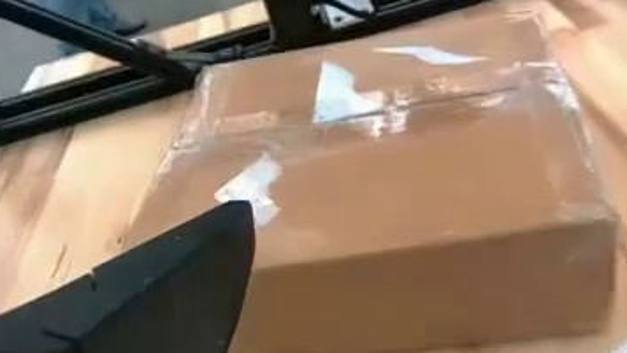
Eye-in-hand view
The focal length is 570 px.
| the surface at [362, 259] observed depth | 27.9 cm |
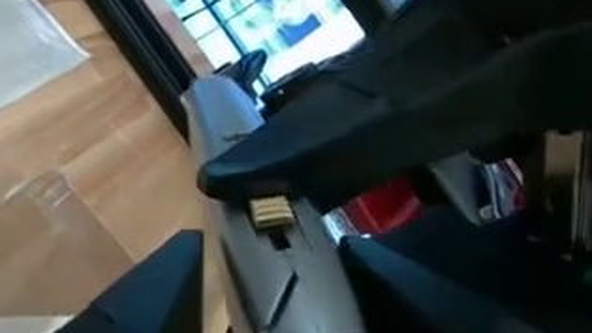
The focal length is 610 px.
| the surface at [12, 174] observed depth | 36.1 cm |
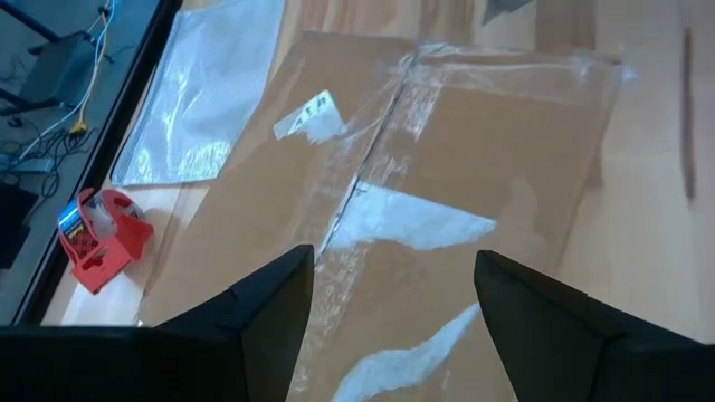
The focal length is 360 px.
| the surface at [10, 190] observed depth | 197.2 cm |
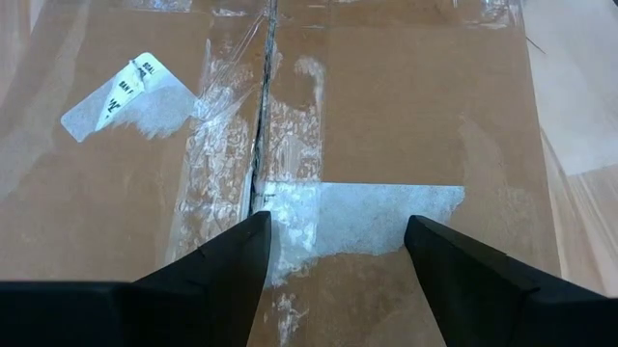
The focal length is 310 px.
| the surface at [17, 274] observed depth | 11.6 cm |
